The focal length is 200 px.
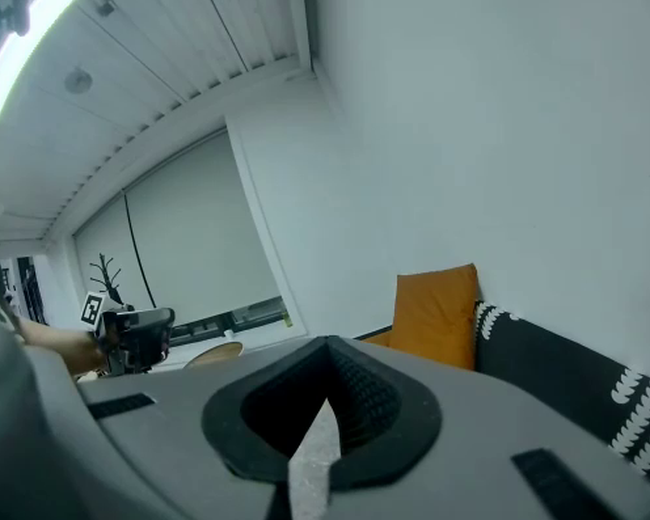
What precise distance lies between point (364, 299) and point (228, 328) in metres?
1.438

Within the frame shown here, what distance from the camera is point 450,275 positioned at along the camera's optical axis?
691 millimetres

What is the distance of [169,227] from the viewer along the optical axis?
1.802 m

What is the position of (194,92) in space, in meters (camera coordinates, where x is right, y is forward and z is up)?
(-1.294, 1.352, 1.615)

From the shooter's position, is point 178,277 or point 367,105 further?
point 178,277

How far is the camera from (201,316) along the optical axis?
1.889m

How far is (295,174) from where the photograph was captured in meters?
1.566

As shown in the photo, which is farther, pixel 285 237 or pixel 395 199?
pixel 285 237

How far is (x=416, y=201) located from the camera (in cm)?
87.4

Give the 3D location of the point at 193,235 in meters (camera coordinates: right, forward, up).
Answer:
(-1.336, 1.793, 0.237)

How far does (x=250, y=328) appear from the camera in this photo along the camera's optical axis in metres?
1.941

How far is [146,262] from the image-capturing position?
1865 millimetres

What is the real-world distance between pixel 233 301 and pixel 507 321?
6.609 feet

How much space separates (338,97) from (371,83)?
2.351 feet

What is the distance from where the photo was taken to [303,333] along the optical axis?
5.535 feet

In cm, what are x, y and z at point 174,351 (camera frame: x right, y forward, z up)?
(-170.6, 186.6, -106.8)

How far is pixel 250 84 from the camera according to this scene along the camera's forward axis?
140.1cm

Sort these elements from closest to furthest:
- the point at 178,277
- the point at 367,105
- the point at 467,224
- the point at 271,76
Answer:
the point at 467,224, the point at 367,105, the point at 271,76, the point at 178,277

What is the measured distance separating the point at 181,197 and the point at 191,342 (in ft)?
5.276

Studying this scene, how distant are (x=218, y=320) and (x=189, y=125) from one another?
202.6 cm

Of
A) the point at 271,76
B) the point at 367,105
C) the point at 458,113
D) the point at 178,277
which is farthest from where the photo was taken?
the point at 178,277

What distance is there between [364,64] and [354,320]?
1.781 m
